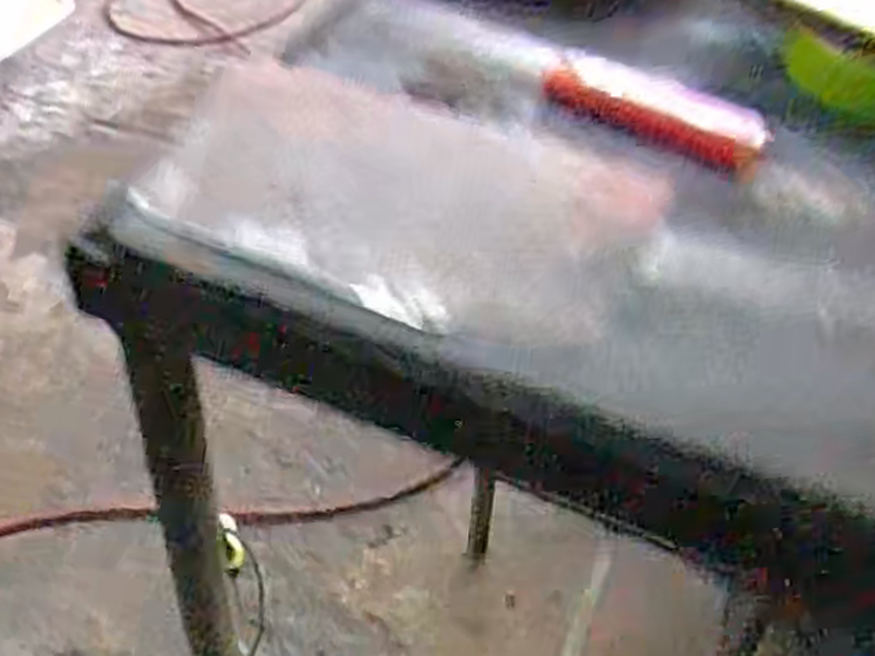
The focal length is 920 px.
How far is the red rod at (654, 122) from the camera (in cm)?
32.8
